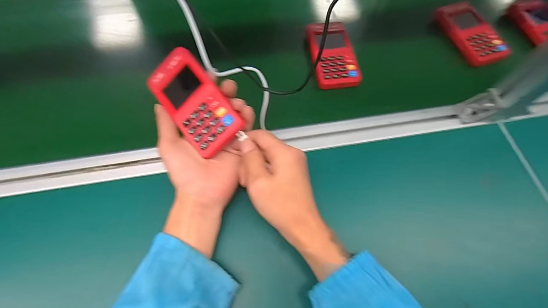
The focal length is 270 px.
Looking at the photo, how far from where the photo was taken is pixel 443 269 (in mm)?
536

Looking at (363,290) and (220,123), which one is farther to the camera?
(220,123)

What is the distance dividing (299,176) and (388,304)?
0.148 meters

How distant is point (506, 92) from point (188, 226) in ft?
1.501

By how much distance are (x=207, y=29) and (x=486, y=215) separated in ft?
2.093

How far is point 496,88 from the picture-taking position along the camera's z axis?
0.389 metres

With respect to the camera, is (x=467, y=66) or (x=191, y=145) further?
(x=467, y=66)

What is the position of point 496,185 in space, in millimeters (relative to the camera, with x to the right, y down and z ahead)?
(369, 52, 449)

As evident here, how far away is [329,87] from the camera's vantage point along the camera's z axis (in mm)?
440

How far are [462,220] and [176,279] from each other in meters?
0.512

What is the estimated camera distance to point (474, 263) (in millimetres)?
477

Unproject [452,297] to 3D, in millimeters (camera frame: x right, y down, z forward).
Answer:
(339, 273, 514)

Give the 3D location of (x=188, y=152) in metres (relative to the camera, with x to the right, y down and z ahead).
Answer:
(-0.104, -0.001, 0.328)

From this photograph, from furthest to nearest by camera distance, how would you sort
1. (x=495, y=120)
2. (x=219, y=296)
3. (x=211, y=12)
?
(x=211, y=12)
(x=495, y=120)
(x=219, y=296)

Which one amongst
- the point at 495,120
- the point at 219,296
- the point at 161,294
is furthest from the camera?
the point at 495,120

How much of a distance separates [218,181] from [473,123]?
391 mm

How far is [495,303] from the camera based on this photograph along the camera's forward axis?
43.7cm

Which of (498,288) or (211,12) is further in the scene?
(211,12)

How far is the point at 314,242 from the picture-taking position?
0.278 meters

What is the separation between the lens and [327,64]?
1.458ft

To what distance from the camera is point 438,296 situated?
1.763 feet

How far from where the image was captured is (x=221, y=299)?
11.43 inches

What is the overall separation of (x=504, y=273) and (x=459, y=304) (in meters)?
0.119
